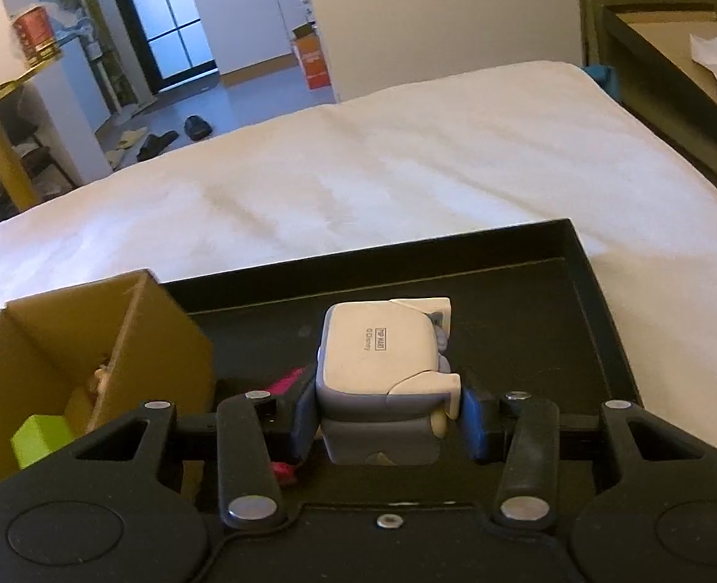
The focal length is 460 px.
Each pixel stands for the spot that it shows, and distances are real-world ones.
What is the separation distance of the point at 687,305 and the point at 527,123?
0.282 m

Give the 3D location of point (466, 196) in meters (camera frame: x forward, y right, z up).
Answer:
(0.384, 0.092, 0.081)

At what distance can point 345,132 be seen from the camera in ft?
1.767

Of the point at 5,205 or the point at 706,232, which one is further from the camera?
the point at 5,205

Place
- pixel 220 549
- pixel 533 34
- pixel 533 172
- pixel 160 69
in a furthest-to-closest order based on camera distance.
pixel 160 69 > pixel 533 34 > pixel 533 172 > pixel 220 549

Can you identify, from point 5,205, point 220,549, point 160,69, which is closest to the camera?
point 220,549

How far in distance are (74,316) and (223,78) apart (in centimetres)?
260.6

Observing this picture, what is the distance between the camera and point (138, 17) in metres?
2.476

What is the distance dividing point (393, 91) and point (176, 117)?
2.103 meters

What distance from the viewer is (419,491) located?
0.700ft

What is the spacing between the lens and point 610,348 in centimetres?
21.5

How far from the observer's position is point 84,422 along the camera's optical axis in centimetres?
28.2

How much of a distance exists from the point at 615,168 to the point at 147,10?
10.484 feet

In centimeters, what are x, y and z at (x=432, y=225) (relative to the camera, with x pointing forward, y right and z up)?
(36.7, 5.9, 5.3)

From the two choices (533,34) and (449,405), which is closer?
(449,405)

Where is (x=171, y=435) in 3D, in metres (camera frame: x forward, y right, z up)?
(0.084, -0.037, -0.029)

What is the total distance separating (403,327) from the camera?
0.132 m

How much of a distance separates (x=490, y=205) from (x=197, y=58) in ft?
9.955

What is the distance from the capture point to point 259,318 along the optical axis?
1.067 ft

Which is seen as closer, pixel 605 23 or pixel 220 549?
pixel 220 549

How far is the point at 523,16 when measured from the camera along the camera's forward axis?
125.7 centimetres

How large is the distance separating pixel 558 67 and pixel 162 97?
9.543 feet

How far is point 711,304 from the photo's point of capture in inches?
9.08
